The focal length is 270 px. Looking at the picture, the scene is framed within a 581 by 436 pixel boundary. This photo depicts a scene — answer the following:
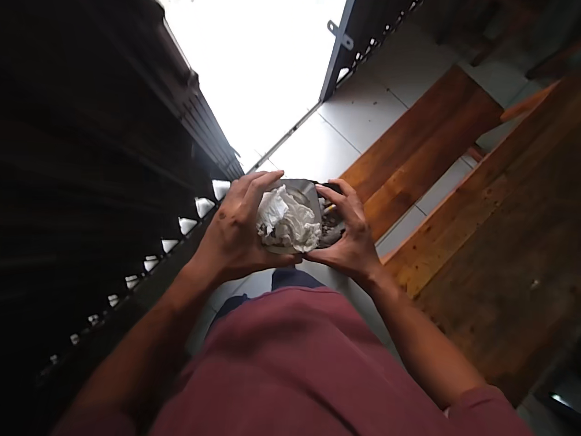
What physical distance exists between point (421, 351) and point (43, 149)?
0.688m

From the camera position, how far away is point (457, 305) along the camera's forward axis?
2.651 feet

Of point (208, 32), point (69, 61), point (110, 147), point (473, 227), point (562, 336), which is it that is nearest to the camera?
point (69, 61)

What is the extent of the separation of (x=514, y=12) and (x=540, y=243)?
124.0cm

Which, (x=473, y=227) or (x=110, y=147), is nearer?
(x=110, y=147)

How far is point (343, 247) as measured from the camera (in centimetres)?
42.2

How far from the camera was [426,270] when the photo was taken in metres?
0.810

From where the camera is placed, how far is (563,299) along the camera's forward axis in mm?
889

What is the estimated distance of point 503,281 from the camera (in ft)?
2.619

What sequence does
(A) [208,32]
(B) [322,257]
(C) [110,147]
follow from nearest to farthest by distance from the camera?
(B) [322,257] < (C) [110,147] < (A) [208,32]

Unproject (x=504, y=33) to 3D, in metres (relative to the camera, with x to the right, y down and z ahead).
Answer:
(1.093, -0.942, 1.391)

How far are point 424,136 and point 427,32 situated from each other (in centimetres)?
99.9

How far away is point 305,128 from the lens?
1517 mm

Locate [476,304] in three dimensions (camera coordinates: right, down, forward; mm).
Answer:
(547, 253, 802)

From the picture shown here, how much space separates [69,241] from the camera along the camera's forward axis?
531 millimetres

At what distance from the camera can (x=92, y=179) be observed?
561 mm

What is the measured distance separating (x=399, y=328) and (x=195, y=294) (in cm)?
30.2

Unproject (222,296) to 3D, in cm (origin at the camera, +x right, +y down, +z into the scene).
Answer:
(-33.7, 38.6, 134.8)

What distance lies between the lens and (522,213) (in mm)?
776

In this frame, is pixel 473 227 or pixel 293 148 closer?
pixel 473 227

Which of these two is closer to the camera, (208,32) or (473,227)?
(473,227)

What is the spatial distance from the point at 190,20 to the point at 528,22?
1.814 meters

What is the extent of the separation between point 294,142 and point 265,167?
0.703 ft
